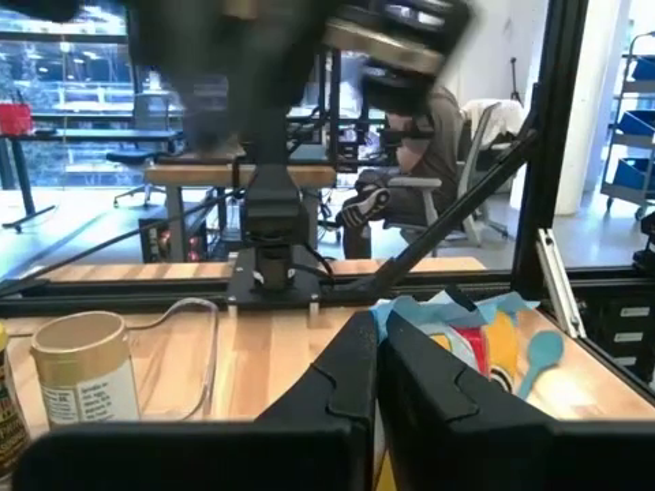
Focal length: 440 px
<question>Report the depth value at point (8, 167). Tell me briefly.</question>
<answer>The camera sees point (8, 167) at a depth of 13.5 ft.</answer>
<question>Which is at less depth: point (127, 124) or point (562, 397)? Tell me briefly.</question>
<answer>Comparing point (127, 124) with point (562, 397), the nearer to the camera is point (562, 397).</answer>
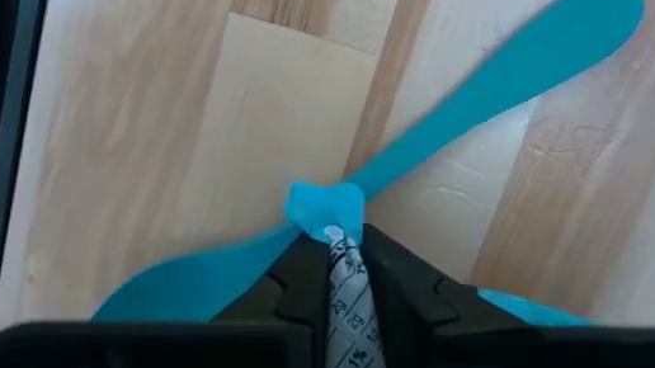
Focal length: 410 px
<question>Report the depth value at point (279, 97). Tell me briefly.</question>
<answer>The camera sees point (279, 97) at a depth of 0.4 ft.</answer>
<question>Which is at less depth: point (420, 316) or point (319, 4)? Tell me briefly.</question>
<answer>Comparing point (420, 316) with point (319, 4), the nearer to the camera is point (420, 316).</answer>
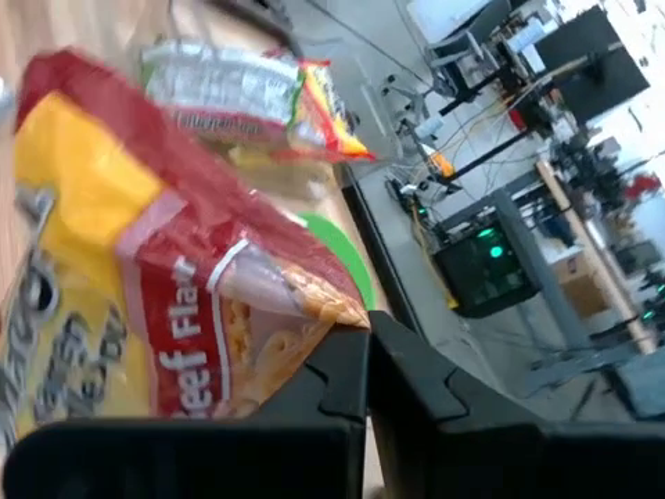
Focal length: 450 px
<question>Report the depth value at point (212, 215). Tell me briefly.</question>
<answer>The camera sees point (212, 215) at a depth of 0.3 ft.</answer>
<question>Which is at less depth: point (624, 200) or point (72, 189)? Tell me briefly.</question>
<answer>Comparing point (624, 200) with point (72, 189), the nearer to the camera is point (72, 189).</answer>
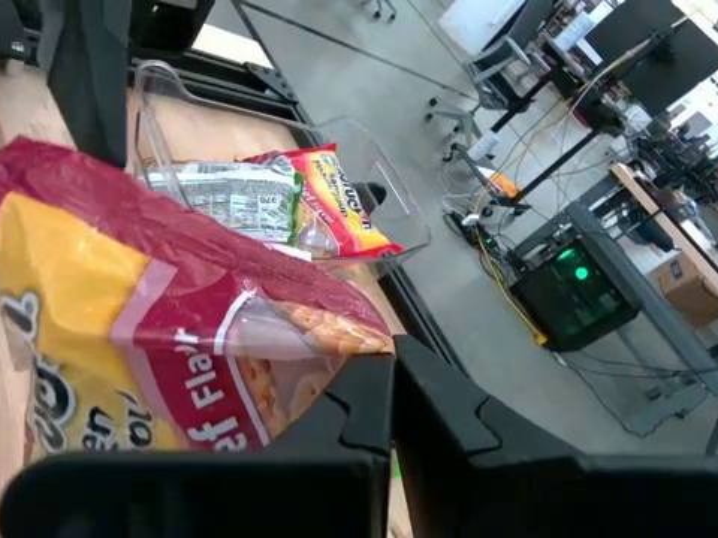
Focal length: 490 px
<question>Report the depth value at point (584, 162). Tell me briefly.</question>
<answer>The camera sees point (584, 162) at a depth of 10.9 ft.</answer>
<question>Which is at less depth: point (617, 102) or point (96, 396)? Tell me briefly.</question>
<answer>Comparing point (617, 102) with point (96, 396), the nearer to the camera is point (96, 396).</answer>
